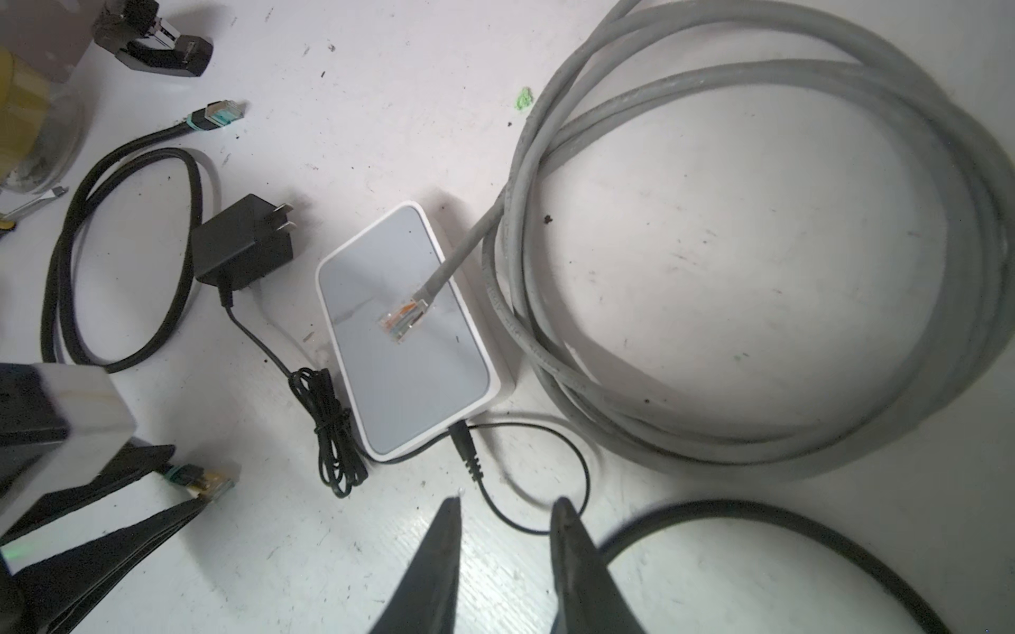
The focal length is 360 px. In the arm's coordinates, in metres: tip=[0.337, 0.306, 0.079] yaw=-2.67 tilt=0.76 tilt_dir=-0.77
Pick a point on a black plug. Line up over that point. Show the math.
Black plug: pixel (241, 245)
Going straight down, the gripper lands at: (546, 471)
Gap right in the image ≈ -0.169 m
Gap up in the image ≈ 0.111 m
Image right, in the arm's axes = (cos(yaw), sin(yaw)) = (cos(-2.67), sin(-2.67)) = (-0.891, -0.454)
Image up, in the arm's axes = (-sin(yaw), cos(yaw)) = (0.454, -0.891)
Move = gap right × image right + gap up × image up = -0.169 × (-0.891, -0.454) + 0.111 × (0.454, -0.891) = (0.201, -0.022) m
New position = tip + move = (0.337, 0.306) + (0.201, -0.022) = (0.538, 0.284) m
Length of the move = √(0.201² + (-0.022)²) = 0.202 m
Lined up before moving (within 0.02 m)? 0.202 ≥ 0.02, so no
